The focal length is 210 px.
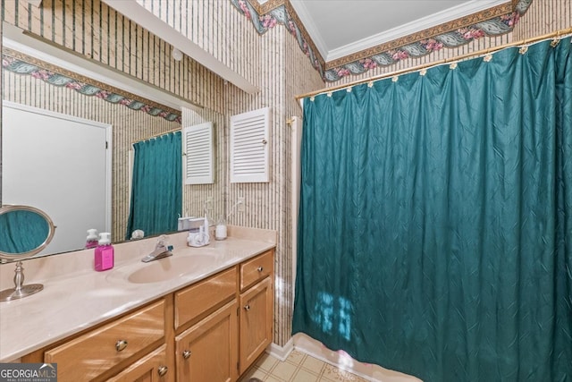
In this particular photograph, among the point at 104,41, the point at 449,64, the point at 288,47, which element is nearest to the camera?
the point at 104,41

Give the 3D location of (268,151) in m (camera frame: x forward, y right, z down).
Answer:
(1.53, -0.13, -0.29)

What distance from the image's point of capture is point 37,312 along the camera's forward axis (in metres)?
0.66

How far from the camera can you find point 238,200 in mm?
1693

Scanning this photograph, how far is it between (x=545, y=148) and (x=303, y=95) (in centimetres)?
141

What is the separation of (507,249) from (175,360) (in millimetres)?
1669

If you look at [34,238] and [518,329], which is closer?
[34,238]

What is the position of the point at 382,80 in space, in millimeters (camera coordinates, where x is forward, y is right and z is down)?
(1381, 639, -731)

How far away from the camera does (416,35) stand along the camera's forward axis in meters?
1.86

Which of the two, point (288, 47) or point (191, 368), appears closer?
point (191, 368)

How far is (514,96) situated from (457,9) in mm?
1184

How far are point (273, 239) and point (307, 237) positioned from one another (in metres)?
0.26

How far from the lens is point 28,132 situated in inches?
34.7

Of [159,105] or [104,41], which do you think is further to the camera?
[159,105]

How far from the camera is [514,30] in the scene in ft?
5.06

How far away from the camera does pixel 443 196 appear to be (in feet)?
3.95

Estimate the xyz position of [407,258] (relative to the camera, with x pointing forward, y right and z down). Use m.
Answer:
(1.28, 0.75, 0.42)

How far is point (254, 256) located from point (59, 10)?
1479 millimetres

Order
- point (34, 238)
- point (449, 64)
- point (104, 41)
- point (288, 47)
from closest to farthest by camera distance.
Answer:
point (34, 238), point (104, 41), point (449, 64), point (288, 47)

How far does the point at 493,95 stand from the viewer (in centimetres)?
111

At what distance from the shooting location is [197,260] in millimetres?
1295

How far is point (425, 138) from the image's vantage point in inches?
49.8

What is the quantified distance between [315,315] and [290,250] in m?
0.50
